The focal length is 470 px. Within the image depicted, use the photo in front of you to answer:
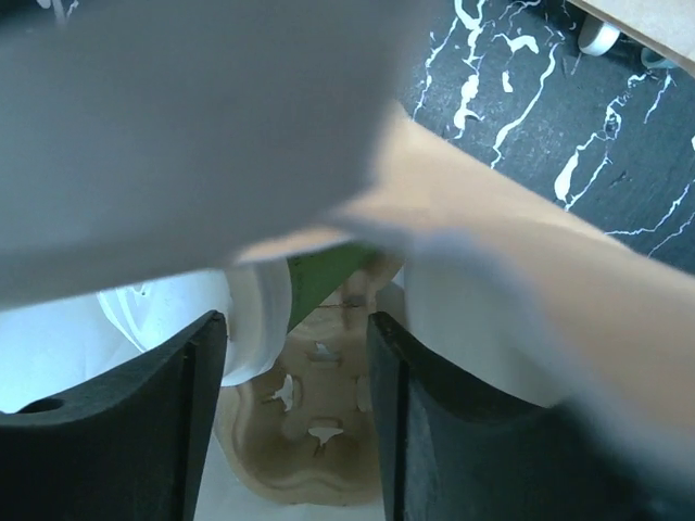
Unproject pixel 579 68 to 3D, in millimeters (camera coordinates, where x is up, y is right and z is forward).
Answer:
(103, 124, 259)

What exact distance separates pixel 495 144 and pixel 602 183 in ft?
0.21

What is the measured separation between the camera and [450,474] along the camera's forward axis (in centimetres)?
6.2

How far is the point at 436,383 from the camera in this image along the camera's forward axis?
0.09 metres

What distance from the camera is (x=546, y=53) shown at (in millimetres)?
258

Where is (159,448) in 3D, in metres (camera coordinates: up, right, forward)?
(-0.034, -0.034, 0.083)

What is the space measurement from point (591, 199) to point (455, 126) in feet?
0.29

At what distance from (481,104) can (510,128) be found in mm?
21

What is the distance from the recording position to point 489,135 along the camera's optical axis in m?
0.27

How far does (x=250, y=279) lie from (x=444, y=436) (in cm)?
12.0

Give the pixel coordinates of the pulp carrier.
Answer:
(307, 435)

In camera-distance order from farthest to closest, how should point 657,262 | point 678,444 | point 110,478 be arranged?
point 657,262 → point 110,478 → point 678,444

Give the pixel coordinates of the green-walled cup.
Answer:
(317, 272)

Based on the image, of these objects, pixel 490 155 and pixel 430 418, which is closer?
pixel 430 418

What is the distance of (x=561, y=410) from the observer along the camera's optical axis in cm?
4.2

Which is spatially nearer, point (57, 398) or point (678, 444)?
point (678, 444)

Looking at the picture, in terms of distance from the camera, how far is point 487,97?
0.872 ft

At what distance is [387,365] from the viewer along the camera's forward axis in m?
0.11

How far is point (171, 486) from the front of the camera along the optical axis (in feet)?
0.30
